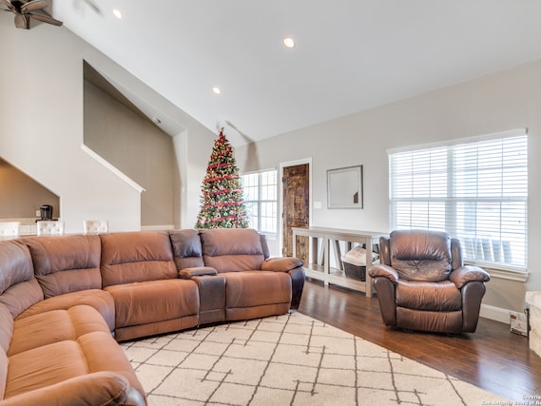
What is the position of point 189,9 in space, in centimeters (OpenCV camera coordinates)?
(-111, -266, 455)

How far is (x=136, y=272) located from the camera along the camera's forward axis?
11.3 feet

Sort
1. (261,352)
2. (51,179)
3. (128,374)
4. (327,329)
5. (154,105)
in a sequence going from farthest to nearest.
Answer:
(154,105)
(51,179)
(327,329)
(261,352)
(128,374)

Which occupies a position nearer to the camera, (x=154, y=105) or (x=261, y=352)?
(x=261, y=352)

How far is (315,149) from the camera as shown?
6.16 meters

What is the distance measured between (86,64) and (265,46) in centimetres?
465

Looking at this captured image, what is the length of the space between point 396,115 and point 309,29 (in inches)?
68.5

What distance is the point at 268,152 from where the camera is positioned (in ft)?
24.0

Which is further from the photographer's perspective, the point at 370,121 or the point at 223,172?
the point at 223,172

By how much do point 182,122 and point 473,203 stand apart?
20.3 ft

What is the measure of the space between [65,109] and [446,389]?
745cm

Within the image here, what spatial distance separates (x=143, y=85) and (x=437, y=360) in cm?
738

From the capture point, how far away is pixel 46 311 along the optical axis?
2474 millimetres

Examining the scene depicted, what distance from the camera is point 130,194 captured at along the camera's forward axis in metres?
6.88

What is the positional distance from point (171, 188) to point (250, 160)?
2.64 metres

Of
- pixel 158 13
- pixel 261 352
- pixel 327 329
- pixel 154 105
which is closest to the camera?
pixel 261 352

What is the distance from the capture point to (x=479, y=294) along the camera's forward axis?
319 cm

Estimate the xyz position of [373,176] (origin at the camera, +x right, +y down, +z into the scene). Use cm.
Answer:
(156, -41, 516)

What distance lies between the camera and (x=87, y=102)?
7.99m

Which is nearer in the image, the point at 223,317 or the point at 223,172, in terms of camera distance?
the point at 223,317

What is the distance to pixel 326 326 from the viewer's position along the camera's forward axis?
3471 mm

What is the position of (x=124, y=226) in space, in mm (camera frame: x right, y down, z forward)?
(-3050, 494, 6846)

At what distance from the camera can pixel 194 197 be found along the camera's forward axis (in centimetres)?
813
